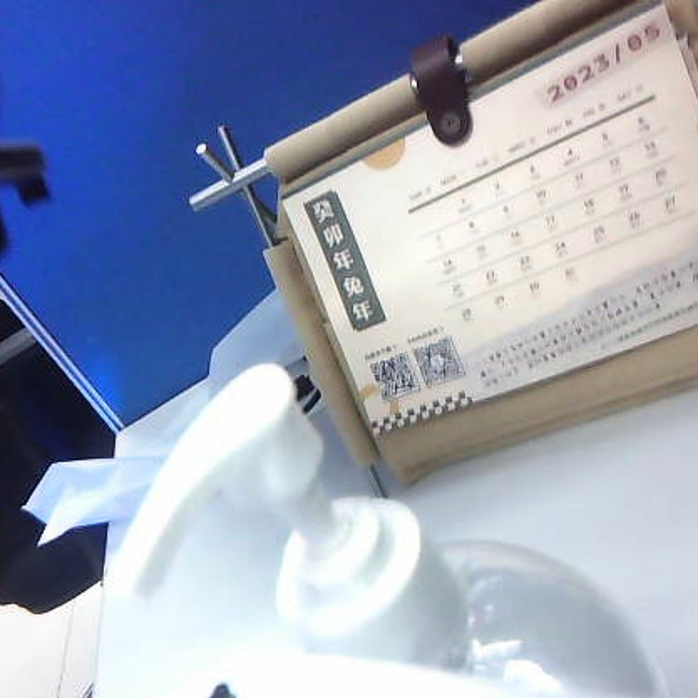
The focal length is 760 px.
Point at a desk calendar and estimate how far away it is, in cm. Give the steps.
Location: (496, 263)
Endpoints: (474, 98), (576, 367)
Size in the image = √((576 - 474)² + (367 - 98)²) = 288 px
True size ≈ 11.3 cm
Distance from the camera = focal length × true size / size in the image = 760 × 11.3 / 288 = 29.8 cm
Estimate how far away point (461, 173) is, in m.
0.303
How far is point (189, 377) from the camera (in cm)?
56.0
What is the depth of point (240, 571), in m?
0.370
